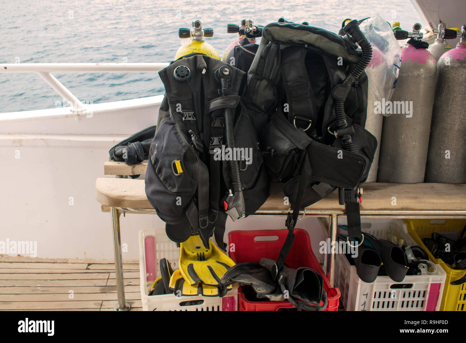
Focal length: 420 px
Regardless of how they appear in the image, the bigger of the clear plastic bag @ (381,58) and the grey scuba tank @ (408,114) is the grey scuba tank.
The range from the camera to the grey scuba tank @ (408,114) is 165 cm.
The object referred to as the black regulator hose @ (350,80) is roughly 41 cm long.
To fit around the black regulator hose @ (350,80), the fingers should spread 3 cm.
